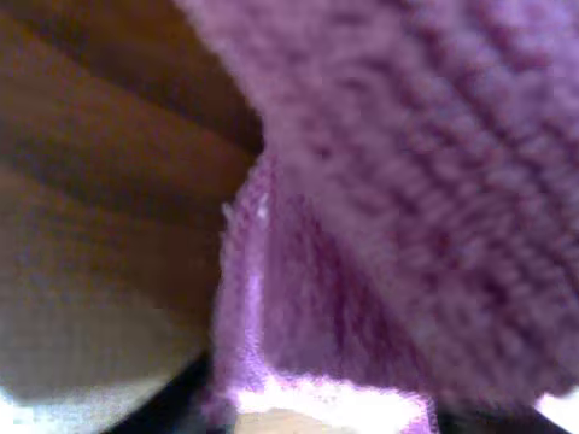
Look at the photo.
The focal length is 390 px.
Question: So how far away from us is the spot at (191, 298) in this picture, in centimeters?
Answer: The depth is 8.8 centimeters.

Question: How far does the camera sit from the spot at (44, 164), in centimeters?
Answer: Approximately 6.4 centimeters.

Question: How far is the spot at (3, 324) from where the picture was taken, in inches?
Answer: That's 2.8 inches.

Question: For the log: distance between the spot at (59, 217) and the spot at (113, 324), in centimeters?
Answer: approx 2.6 centimeters

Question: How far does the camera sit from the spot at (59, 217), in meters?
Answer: It's about 0.068 meters away.

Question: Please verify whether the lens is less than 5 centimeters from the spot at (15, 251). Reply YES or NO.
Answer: NO.

